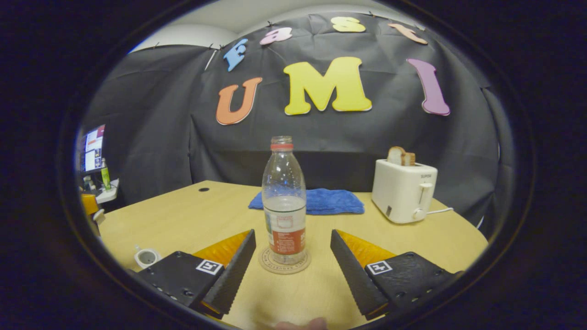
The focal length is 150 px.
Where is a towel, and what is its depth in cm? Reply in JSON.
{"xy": [327, 202], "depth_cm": 41.6}
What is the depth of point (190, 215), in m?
0.332
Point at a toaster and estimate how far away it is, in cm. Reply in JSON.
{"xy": [404, 184], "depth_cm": 25.4}
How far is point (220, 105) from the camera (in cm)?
67.0
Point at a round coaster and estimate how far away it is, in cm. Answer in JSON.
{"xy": [276, 267], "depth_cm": 18.1}
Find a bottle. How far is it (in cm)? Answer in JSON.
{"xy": [284, 184], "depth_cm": 16.0}
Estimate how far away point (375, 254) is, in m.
0.079
